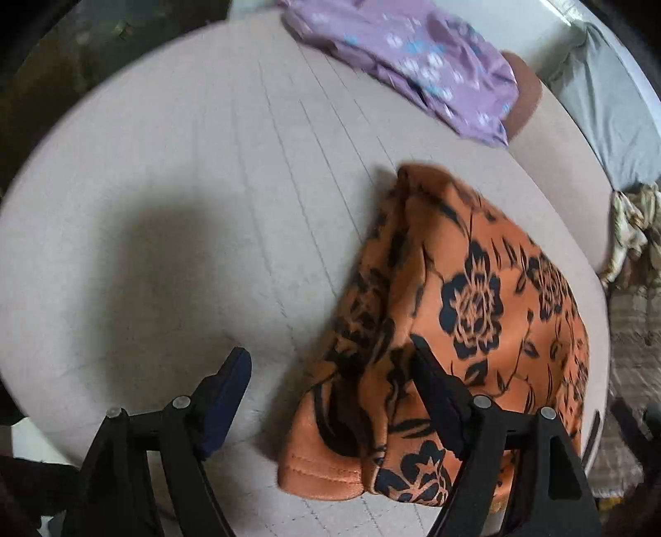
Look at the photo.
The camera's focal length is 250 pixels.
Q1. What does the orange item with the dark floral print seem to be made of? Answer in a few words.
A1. Soft woven or knit fabric

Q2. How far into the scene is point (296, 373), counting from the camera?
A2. 12.9 centimeters

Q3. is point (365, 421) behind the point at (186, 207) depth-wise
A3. No

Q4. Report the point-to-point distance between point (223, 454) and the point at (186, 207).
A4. 14.2 centimeters

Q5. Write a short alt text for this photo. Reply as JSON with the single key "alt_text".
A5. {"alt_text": "Black gripper jaws reaching toward folded and crumpled cloth on a pale round surface"}

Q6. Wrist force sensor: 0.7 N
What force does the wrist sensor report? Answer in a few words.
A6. 0.7 N

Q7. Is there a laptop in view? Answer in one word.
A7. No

